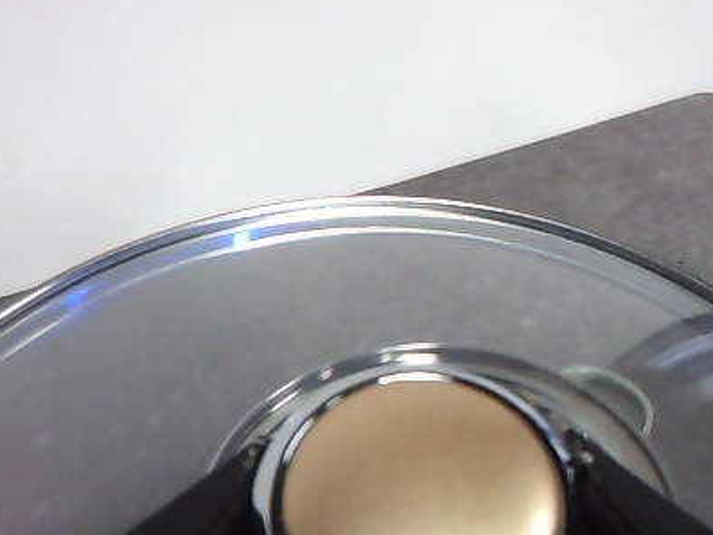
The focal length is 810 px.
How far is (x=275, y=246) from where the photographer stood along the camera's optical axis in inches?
7.91

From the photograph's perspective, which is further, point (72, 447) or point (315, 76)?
point (315, 76)

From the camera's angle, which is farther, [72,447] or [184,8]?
[184,8]

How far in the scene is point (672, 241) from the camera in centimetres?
82.2

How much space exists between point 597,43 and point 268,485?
0.982 metres

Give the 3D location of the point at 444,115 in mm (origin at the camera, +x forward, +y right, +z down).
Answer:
(938, 101, -175)

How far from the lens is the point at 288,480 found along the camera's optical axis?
3.90 inches

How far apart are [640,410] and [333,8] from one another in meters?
0.695

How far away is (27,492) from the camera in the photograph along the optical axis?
0.165m

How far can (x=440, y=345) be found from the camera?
0.615 ft

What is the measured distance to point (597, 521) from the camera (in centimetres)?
10.0

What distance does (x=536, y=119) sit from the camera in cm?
100.6

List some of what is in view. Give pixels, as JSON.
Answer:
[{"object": "glass lid", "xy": [189, 349]}]

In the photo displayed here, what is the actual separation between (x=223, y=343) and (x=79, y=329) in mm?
31

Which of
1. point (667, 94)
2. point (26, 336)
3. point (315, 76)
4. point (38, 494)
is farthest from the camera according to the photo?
point (667, 94)

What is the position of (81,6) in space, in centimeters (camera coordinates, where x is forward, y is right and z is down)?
(70.4, -22.5, -21.6)

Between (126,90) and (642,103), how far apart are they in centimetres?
67.0

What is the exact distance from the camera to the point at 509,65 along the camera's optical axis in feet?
3.088
